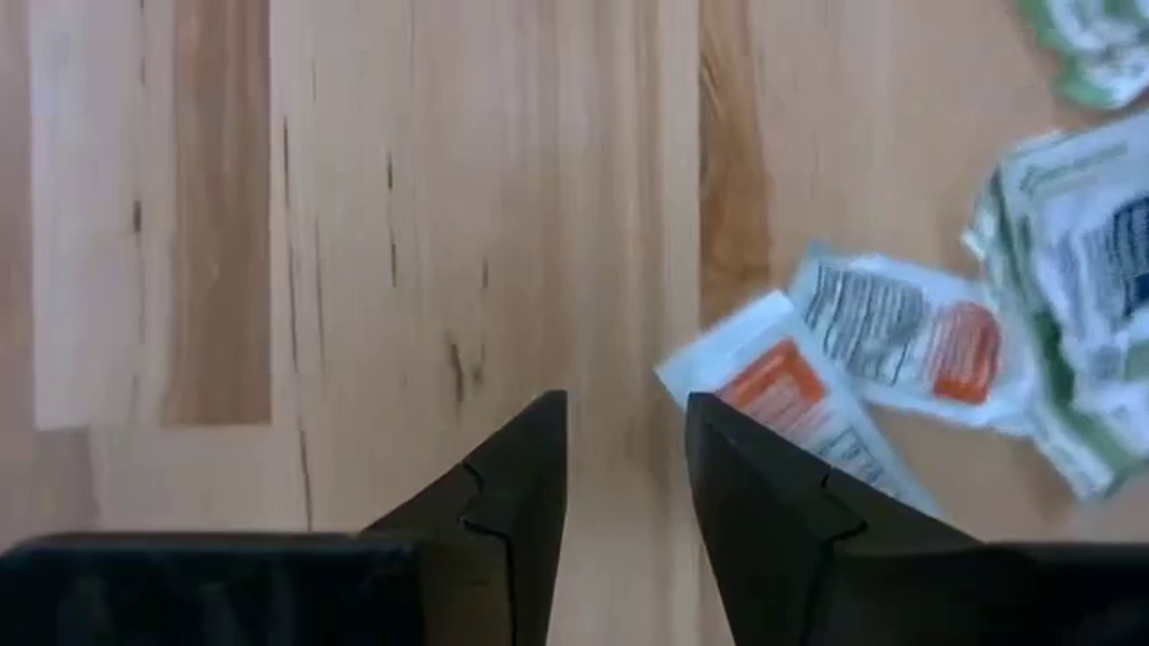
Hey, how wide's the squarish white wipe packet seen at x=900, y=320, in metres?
0.031 metres.
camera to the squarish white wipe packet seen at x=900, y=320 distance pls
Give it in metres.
0.127 metres.
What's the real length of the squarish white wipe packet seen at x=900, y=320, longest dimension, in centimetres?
5.5 centimetres.
